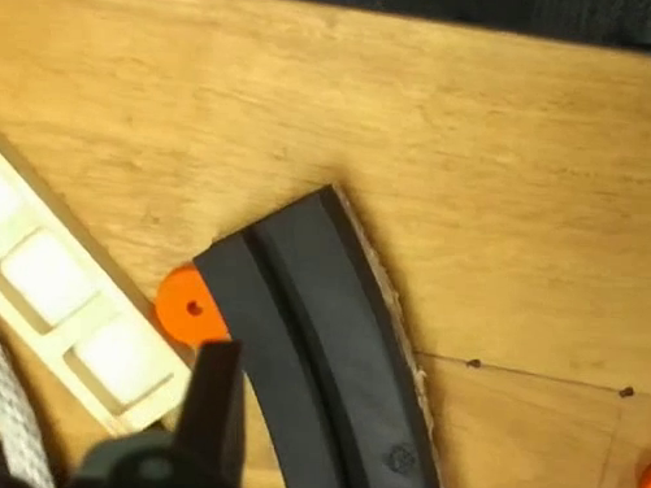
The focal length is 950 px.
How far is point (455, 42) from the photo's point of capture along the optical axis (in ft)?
1.270

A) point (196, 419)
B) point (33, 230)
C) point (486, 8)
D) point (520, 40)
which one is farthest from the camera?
point (486, 8)

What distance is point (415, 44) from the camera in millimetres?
389

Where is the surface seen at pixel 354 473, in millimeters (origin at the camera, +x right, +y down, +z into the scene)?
(12, 100, 413)

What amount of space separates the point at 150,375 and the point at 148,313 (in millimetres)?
33

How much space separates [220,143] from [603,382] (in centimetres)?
20.1

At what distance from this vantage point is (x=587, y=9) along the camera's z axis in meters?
1.134

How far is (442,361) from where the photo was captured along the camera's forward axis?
434 millimetres

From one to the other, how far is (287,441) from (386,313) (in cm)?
7.6

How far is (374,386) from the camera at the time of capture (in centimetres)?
40.0

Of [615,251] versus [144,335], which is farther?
[144,335]

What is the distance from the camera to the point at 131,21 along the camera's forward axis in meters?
0.400

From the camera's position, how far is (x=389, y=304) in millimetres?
396

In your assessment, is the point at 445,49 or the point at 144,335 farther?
the point at 144,335

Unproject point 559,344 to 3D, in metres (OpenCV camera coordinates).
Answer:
(0.104, 0.045, 0.424)

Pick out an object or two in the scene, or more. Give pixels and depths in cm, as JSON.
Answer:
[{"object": "pale tray", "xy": [8, 239], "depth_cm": 43.3}]

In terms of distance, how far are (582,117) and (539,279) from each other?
0.239 feet

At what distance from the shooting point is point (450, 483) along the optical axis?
17.89 inches
